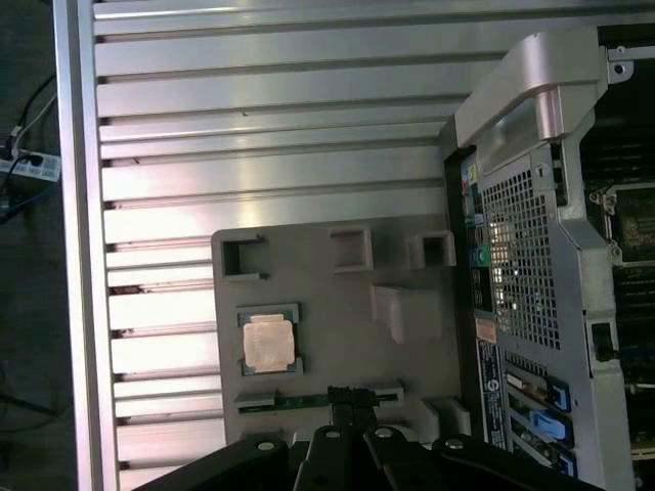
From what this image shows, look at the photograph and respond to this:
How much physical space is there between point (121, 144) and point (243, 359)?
0.752ft

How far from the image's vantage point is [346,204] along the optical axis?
37.7 cm

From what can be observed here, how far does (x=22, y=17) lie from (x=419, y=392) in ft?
5.061

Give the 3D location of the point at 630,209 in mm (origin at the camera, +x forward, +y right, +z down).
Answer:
(363, 276, -38)

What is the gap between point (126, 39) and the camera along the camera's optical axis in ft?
1.248

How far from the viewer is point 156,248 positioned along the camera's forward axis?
1.223 ft

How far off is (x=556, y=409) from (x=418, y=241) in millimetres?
153

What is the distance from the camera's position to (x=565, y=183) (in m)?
0.227

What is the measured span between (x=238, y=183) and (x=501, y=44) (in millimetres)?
285

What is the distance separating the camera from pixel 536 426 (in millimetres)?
250

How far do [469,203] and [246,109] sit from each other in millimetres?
221

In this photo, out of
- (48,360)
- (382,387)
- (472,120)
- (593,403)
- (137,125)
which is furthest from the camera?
(48,360)

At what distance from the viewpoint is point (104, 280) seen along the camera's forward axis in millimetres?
370

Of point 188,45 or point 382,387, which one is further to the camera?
point 188,45

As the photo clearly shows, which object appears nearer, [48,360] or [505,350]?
[505,350]

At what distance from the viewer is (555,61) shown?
214mm

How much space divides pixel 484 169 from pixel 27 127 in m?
1.363

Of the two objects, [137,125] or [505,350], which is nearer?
[505,350]

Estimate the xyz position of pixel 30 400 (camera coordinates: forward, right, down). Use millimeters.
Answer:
(1159, -861, 435)

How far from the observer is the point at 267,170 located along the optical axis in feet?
1.238

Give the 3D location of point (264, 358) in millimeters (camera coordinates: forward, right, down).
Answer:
(349, -54, 93)

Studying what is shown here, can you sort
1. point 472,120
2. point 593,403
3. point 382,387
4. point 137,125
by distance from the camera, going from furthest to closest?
point 137,125 > point 382,387 > point 472,120 > point 593,403

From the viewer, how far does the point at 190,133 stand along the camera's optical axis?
378mm
